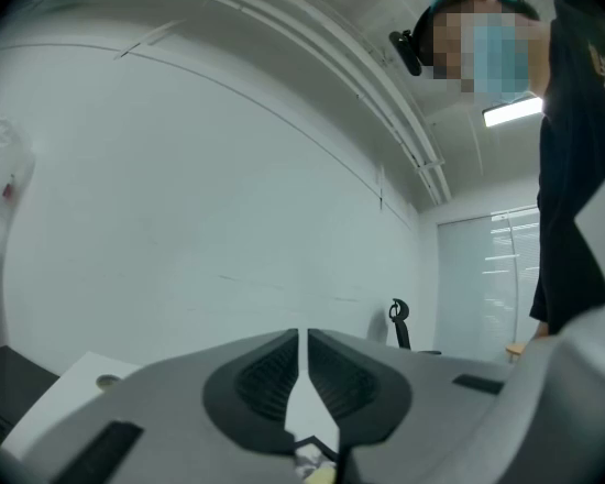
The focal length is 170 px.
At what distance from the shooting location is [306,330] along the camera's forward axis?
34.26 inches

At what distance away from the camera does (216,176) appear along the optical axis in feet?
2.350

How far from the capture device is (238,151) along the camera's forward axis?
0.799m

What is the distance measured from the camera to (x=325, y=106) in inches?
54.47

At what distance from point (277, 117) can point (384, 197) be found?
1.345m

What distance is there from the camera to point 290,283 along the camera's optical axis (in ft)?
2.853

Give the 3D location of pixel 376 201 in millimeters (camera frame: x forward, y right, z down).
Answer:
(1587, 756, -415)

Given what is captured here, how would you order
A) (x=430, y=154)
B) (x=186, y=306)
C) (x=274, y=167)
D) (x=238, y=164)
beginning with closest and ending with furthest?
(x=186, y=306), (x=238, y=164), (x=274, y=167), (x=430, y=154)

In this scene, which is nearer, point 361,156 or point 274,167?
point 274,167

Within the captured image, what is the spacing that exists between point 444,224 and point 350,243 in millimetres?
2081

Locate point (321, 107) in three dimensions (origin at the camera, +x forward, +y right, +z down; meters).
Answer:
(1.344, 0.179, -1.298)

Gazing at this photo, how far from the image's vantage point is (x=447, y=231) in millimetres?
2055

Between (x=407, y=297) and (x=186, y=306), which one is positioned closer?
(x=186, y=306)

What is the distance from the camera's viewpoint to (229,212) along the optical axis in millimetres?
735

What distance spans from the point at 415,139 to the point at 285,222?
1793mm

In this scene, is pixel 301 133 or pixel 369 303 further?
pixel 369 303

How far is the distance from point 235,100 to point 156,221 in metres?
0.860

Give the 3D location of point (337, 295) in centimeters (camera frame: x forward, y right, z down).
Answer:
(106.1, 23.1, 35.7)

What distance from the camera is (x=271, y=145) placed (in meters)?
0.927

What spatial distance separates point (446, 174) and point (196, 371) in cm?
360.6

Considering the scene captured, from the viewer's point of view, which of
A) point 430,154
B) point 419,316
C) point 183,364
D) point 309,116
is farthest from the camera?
point 419,316

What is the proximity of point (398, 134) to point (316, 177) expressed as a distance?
1.188 m

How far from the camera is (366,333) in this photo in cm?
120.6
